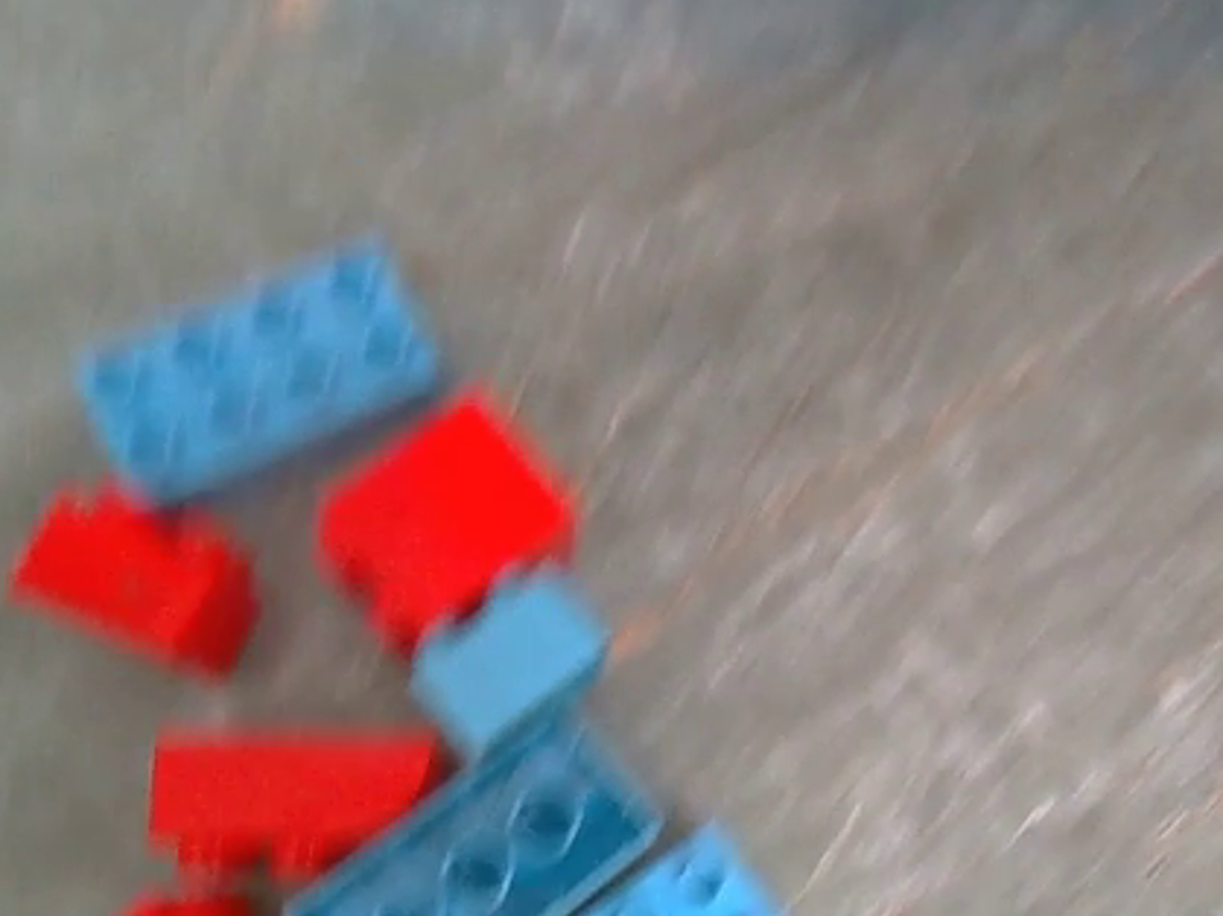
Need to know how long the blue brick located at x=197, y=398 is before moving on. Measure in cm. 6 cm.
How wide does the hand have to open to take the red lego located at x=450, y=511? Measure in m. 0.04 m.
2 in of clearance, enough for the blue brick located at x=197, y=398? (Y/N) Y.
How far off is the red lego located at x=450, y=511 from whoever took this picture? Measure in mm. 216 mm.
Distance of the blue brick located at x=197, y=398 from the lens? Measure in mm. 223 mm.
